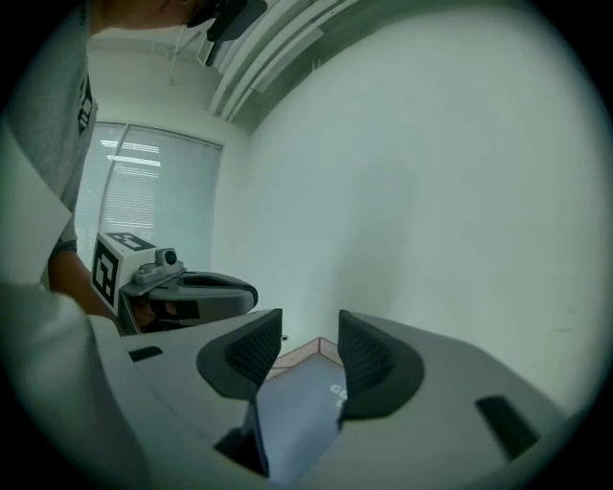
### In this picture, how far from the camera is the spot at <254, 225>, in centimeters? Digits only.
101.6

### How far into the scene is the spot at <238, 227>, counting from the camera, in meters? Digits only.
1.225

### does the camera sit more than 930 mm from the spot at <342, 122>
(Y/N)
N.

